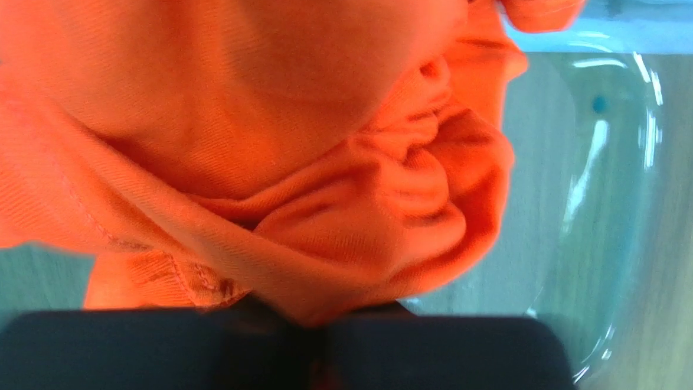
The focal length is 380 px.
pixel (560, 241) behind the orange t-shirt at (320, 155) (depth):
4 inches
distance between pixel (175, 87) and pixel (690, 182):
10 inches
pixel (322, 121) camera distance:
3 inches
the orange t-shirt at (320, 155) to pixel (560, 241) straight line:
6 inches
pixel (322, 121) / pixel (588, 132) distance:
6 inches
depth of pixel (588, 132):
7 inches
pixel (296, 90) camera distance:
3 inches
